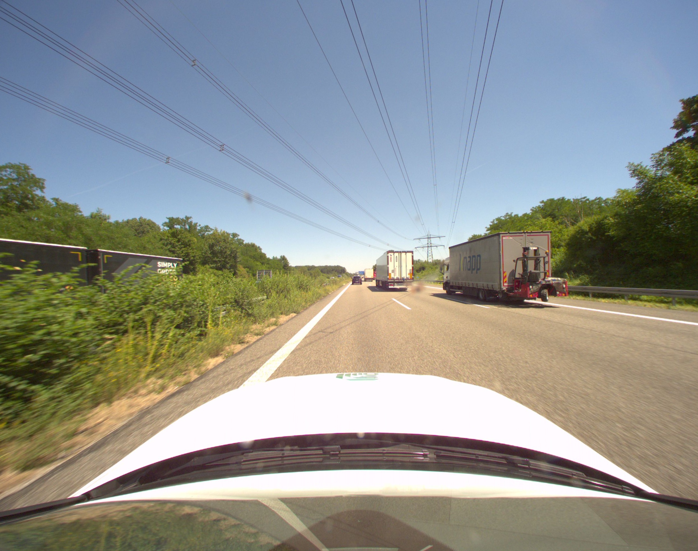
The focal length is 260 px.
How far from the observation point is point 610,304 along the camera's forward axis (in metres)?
12.5

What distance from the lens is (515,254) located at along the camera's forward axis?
39.7ft

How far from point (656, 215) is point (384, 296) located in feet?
54.1

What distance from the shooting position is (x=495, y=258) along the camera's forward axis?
44.5 feet

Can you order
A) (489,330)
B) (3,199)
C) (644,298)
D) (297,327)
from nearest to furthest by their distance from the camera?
(489,330)
(297,327)
(644,298)
(3,199)

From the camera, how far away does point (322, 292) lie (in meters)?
21.4

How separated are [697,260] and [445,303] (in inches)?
559

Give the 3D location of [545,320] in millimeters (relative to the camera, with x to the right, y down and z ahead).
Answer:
(6236, 1490, 8491)

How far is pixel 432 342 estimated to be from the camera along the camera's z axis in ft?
19.2

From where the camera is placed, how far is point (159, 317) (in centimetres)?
460

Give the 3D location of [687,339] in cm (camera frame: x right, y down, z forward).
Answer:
(748, 146, 586)

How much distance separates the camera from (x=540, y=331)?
695 centimetres

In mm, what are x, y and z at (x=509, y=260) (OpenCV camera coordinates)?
(7333, -651, 12275)

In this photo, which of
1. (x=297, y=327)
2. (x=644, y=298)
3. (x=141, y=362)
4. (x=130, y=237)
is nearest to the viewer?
(x=141, y=362)

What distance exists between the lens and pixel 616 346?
5417 millimetres

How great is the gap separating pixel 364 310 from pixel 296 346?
245 inches

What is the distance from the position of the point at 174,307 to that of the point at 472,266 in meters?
15.6

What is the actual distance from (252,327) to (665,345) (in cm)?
956

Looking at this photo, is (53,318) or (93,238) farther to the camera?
(93,238)

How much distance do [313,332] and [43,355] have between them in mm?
4879

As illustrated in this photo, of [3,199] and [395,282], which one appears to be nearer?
[395,282]

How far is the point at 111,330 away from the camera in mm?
3873

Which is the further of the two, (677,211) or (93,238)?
(93,238)
